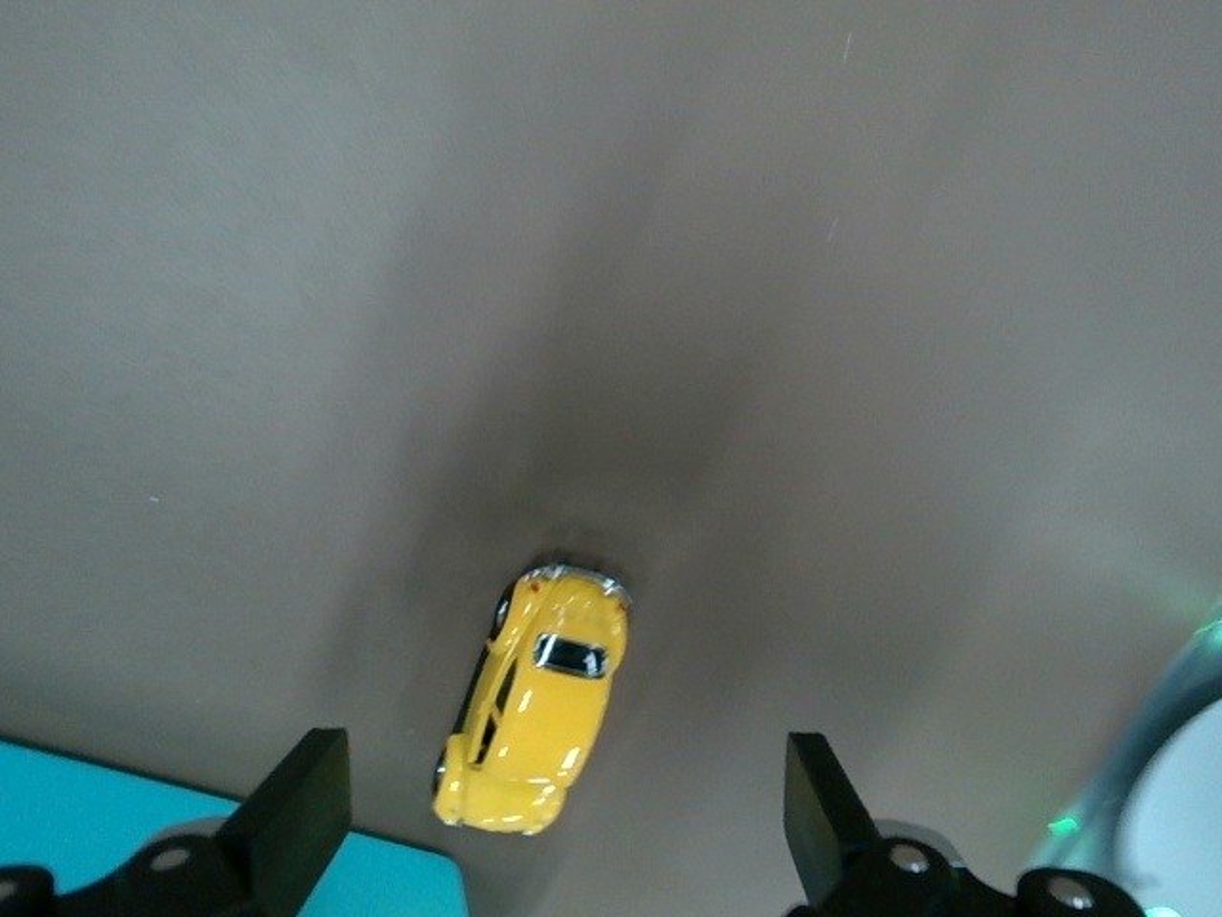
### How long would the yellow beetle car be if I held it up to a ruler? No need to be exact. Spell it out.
nine centimetres

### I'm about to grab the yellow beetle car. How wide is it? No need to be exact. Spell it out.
five centimetres

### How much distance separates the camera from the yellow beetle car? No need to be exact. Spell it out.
twenty-four centimetres

